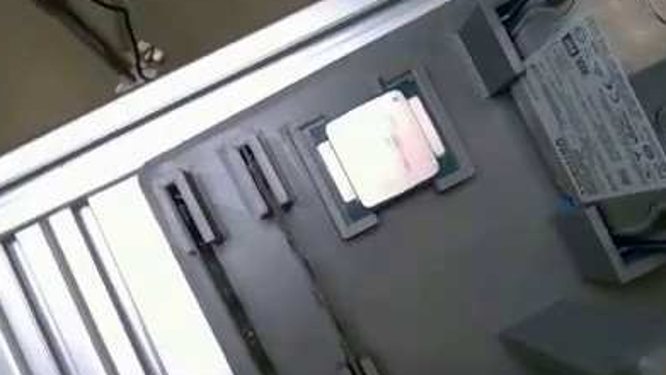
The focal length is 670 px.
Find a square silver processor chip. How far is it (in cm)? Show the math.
Pixel: (384, 147)
Endpoints: (331, 174), (433, 123)
Apparent size = √((433 − 331)² + (174 − 123)²) = 114 px
Real size ≈ 5.0 cm
Depth = focal length × real size ÷ apparent size = 670 × 5.0 ÷ 114 = 29.4 cm
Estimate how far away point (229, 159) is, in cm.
31.1
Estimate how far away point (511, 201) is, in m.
0.301
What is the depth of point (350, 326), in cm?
30.8
